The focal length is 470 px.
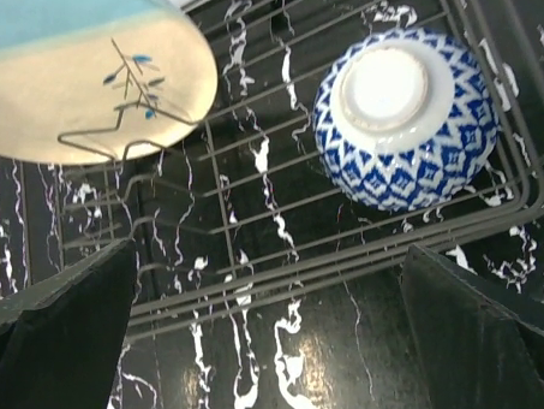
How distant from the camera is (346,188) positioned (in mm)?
295

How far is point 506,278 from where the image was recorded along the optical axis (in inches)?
11.33

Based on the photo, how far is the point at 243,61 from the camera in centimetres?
39.3

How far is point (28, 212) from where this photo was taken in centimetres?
47.8

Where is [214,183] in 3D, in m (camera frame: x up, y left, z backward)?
(0.017, 0.047, -0.387)

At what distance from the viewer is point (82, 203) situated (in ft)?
1.447

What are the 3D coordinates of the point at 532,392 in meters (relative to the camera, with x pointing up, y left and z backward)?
(-0.030, -0.042, -0.076)

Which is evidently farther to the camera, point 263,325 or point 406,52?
point 263,325

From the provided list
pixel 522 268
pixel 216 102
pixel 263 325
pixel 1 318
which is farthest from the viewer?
pixel 216 102

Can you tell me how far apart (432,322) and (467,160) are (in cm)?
16.3

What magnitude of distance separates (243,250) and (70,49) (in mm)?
185

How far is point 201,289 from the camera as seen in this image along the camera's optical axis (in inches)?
14.90

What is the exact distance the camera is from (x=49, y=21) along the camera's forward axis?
267mm

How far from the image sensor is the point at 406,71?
0.251m

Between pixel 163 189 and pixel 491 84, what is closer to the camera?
pixel 491 84

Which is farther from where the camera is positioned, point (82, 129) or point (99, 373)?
point (82, 129)

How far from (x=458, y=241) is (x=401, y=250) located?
0.036 meters

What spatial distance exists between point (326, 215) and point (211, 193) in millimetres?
87

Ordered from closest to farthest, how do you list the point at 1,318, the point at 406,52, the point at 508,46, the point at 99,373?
the point at 1,318
the point at 99,373
the point at 406,52
the point at 508,46

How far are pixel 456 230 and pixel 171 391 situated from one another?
0.250 meters

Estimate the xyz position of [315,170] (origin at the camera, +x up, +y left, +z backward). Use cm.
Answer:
(2.6, -3.2, -35.1)

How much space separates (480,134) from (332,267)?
0.443 feet

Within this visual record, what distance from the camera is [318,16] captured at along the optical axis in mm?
369
